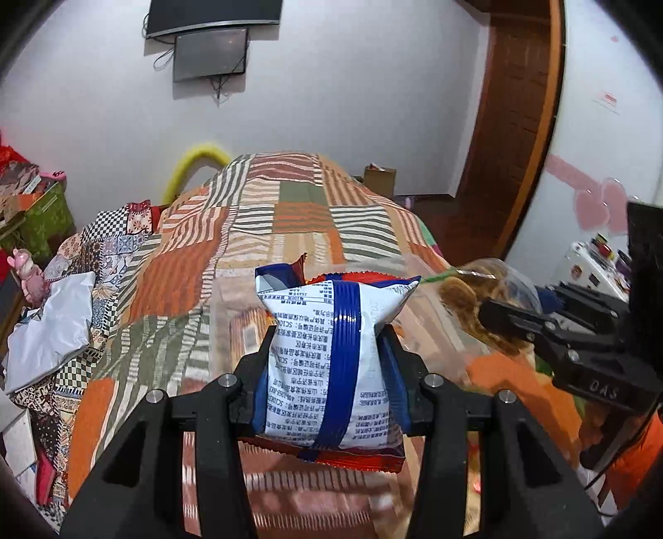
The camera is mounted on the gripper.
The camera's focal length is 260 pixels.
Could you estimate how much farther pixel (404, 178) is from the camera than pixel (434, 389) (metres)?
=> 1.87 meters
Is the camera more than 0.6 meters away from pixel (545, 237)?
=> yes
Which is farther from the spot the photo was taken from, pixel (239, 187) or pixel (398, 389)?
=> pixel (239, 187)
